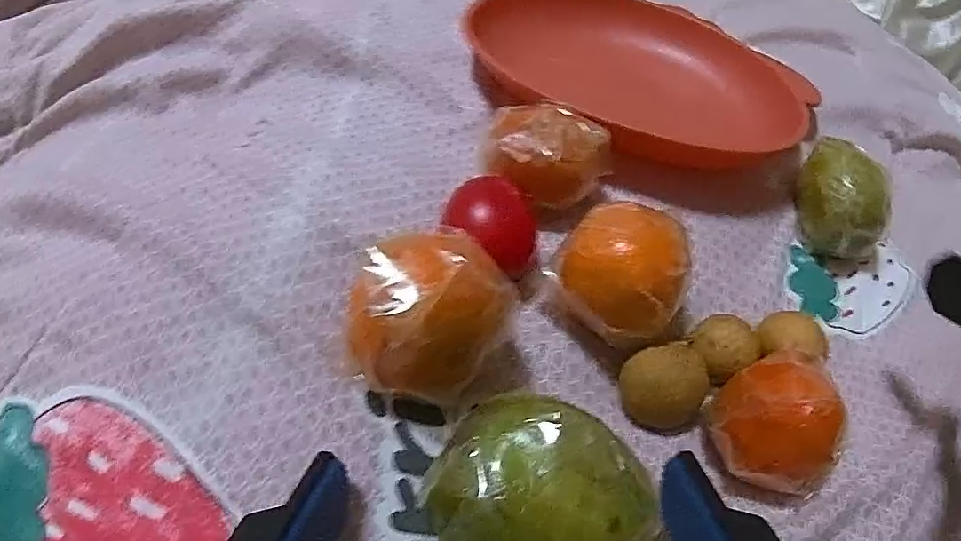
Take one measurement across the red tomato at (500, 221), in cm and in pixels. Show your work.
Actual size ≈ 2.9 cm
Edge pixels: (456, 187), (535, 249)
Apparent size = √((535 − 456)² + (249 − 187)²) = 100 px
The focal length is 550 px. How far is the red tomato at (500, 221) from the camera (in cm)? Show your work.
Depth = focal length × actual size ÷ apparent size = 550 × 2.9 ÷ 100 = 15.9 cm
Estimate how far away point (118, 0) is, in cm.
18.9
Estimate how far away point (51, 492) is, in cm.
10.2
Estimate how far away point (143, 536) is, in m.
0.102
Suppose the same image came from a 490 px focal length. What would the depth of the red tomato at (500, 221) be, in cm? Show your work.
Depth = focal length × actual size ÷ apparent size = 490 × 2.9 ÷ 100 = 14.2 cm
